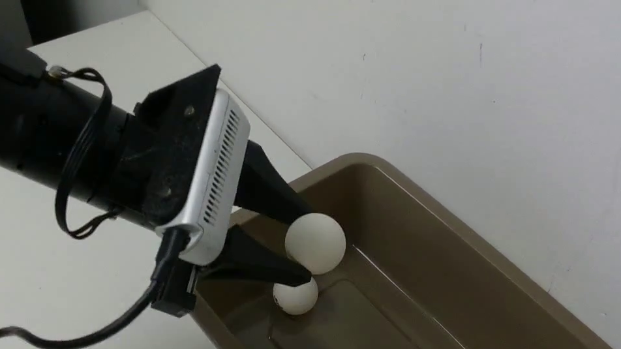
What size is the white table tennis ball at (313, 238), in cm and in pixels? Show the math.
Physical size ≈ 4.0 cm
Edge pixels: (293, 222), (340, 260)
Size in the image = sqrt((340 - 293)^2 + (260 - 222)^2) = 60 px
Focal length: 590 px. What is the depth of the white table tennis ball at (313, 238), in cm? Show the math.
Depth = focal length * physical size / size in the image = 590 * 4.0 / 60 = 39.3 cm
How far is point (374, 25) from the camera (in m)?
0.49
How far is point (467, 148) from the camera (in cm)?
47.1
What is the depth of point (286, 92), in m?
0.64
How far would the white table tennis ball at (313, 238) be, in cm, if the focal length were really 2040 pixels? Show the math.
Depth = focal length * physical size / size in the image = 2040 * 4.0 / 60 = 136.0 cm
